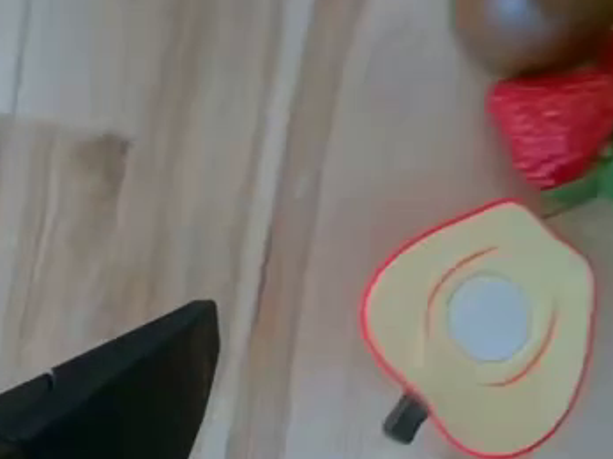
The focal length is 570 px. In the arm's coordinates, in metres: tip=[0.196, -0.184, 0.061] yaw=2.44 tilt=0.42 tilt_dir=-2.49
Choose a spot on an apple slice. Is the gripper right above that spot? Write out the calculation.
Apple slice: at (479, 325)
Spot straight below the gripper: (407, 323)
Offset right in the image ≈ 0.018 m
Offset up in the image ≈ -0.001 m
Image right, in the arm's axes = (cos(yaw), sin(yaw)) = (cos(2.44), sin(2.44)) = (-0.764, 0.645)
Image up, in the arm's axes = (-sin(yaw), cos(yaw)) = (-0.645, -0.764)
Move = offset right * image right + offset up * image up = 0.018 * (-0.764, 0.645) + (-0.001) * (-0.645, -0.764) = (-0.013, 0.012) m
Goal = tip + move = (0.196, -0.184) + (-0.013, 0.012) = (0.183, -0.172) m
Length of the move = sqrt((-0.013)^2 + 0.012^2) = 0.018 m
Lined up (within 0.02 m)? 0.018 < 0.02, so yes
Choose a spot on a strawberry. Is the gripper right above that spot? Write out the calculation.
Strawberry: at (562, 115)
Spot straight below the gripper: (407, 323)
Offset right in the image ≈ 0.038 m
Offset up in the image ≈ 0.049 m
Image right, in the arm's axes = (cos(yaw), sin(yaw)) = (cos(2.44), sin(2.44)) = (-0.764, 0.645)
Image up, in the arm's axes = (-sin(yaw), cos(yaw)) = (-0.645, -0.764)
Move = offset right * image right + offset up * image up = 0.038 * (-0.764, 0.645) + 0.049 * (-0.645, -0.764) = (-0.061, -0.013) m
Goal = tip + move = (0.196, -0.184) + (-0.061, -0.013) = (0.135, -0.197) m
Length of the move = sqrt((-0.061)^2 + (-0.013)^2) = 0.062 m
Lined up (within 0.02 m)? 0.062 >= 0.02, so no
